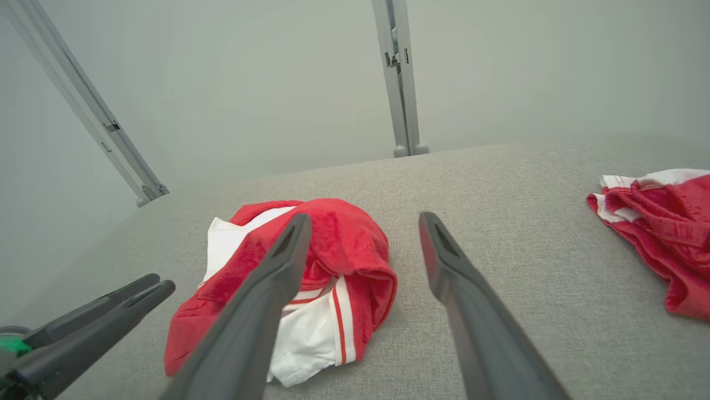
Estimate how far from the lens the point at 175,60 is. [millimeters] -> Maybe 801 millimeters.
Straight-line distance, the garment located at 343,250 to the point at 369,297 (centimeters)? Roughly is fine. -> approx 5 centimeters
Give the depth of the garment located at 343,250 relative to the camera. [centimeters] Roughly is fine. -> About 21 centimeters from the camera.
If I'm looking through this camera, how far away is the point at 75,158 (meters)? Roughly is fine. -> Roughly 0.79 meters from the viewpoint.
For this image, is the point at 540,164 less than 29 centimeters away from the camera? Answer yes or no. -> no
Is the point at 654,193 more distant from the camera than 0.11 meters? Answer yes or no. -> yes
